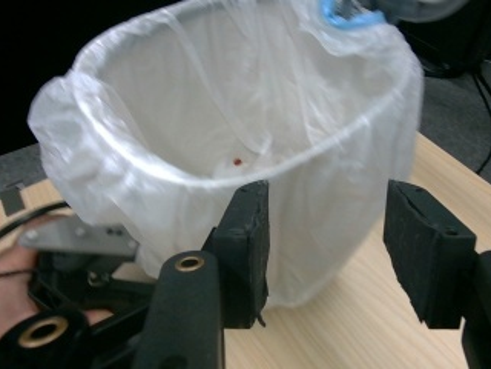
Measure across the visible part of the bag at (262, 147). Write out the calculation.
Real size ~ 24.7 cm
Endpoints: (34, 100), (407, 177)
Apparent size = sqrt((407 - 34)**2 + (177 - 100)**2) = 381 px
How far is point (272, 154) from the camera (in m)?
0.399
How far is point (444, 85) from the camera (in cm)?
165.9
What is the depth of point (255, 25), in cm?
29.7
